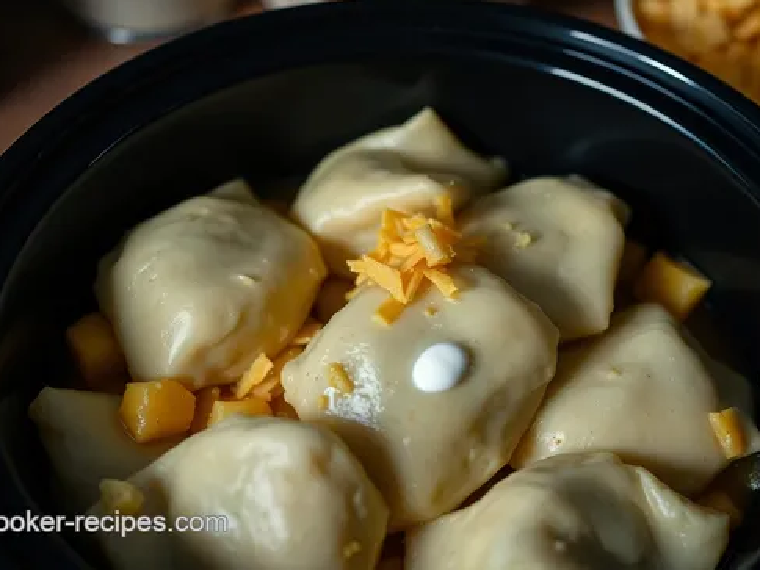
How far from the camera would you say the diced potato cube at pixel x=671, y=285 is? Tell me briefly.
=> Close to 51.3 cm.
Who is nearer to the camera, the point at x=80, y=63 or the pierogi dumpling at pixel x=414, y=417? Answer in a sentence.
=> The pierogi dumpling at pixel x=414, y=417 is the nearer one.
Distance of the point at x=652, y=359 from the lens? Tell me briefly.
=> 47.7 cm.
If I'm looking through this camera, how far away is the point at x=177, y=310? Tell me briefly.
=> Looks like 47.3 cm.
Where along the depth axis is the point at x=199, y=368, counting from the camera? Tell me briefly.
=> Maybe 47.6 cm.
